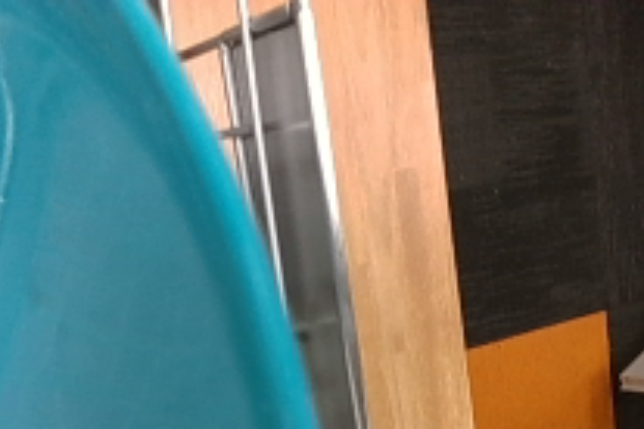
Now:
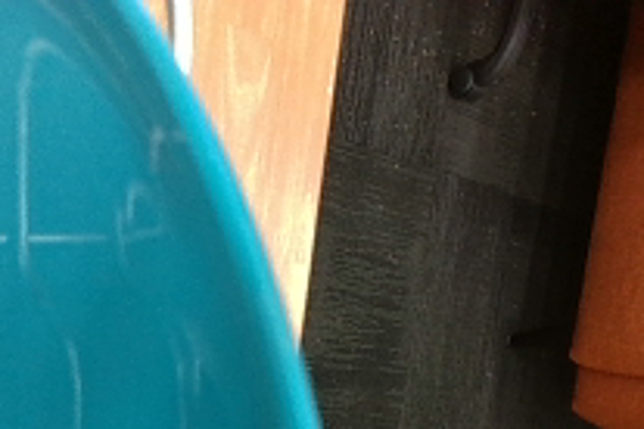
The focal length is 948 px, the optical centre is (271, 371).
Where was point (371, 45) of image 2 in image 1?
out of view
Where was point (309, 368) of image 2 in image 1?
[492, 193]
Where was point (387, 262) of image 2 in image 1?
[549, 70]
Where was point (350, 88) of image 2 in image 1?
out of view
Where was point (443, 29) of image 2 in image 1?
out of view
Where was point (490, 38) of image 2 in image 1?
out of view
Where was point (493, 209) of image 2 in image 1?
out of view
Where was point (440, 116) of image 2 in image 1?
out of view
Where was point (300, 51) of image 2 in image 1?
out of view
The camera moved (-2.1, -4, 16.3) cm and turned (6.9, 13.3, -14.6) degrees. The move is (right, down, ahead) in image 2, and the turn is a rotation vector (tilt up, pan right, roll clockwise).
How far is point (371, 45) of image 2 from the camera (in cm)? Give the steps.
Same point in image 1: out of view, so can't triangulate
Estimated depth: about 143.7 cm
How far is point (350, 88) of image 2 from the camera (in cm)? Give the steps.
Same point in image 1: out of view, so can't triangulate
Estimated depth: about 141.8 cm
